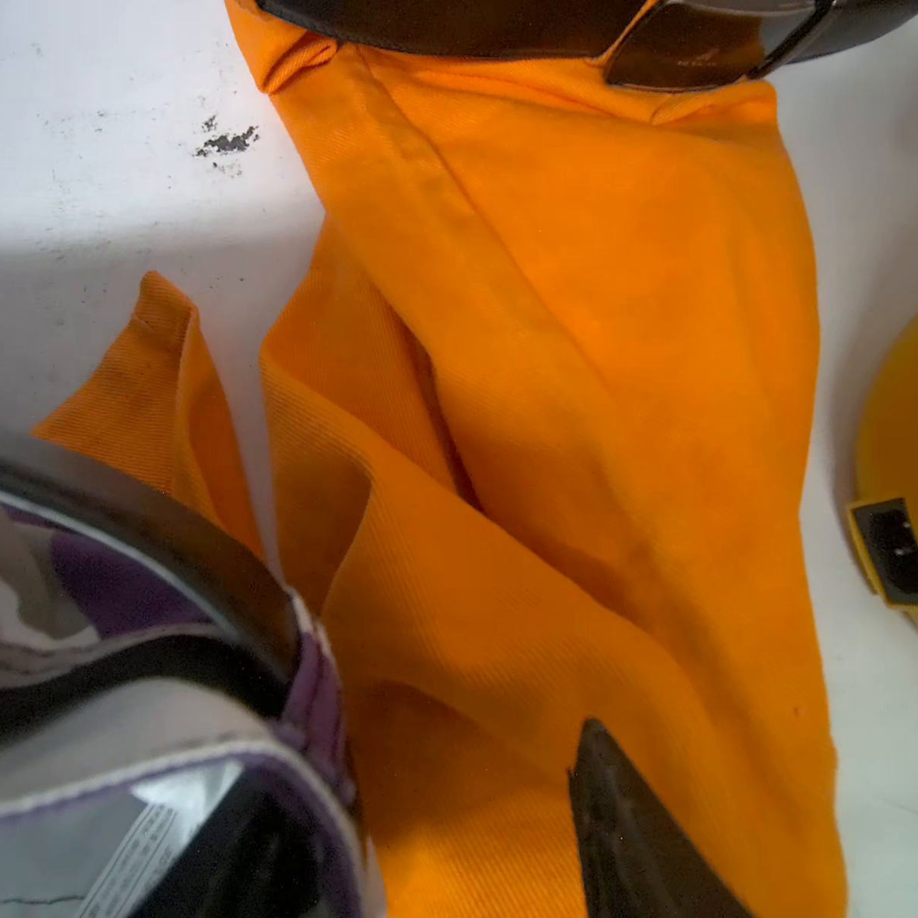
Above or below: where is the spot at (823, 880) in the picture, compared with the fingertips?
In the picture, the spot at (823, 880) is below the fingertips.
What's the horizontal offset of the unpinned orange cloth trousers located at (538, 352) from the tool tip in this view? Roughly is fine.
3 cm right or so.
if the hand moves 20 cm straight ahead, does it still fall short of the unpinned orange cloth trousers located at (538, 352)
no
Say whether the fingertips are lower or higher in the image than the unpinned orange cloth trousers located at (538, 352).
In the image, the fingertips appear lower than the unpinned orange cloth trousers located at (538, 352).
